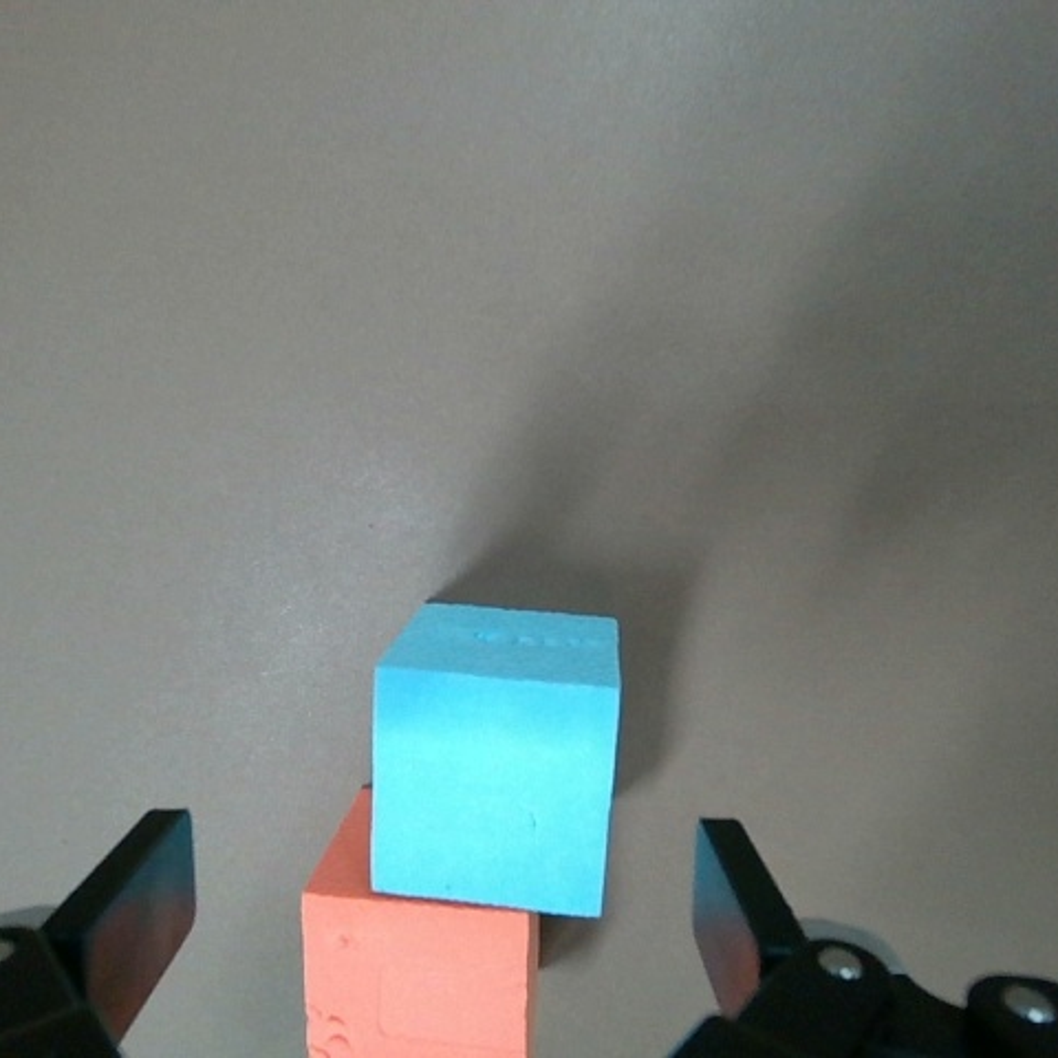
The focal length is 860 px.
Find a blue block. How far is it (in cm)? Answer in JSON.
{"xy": [494, 699], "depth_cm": 20.5}
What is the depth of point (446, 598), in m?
0.26
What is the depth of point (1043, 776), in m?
0.25
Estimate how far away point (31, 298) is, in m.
0.26
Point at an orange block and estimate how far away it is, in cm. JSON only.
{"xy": [411, 979], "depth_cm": 22.1}
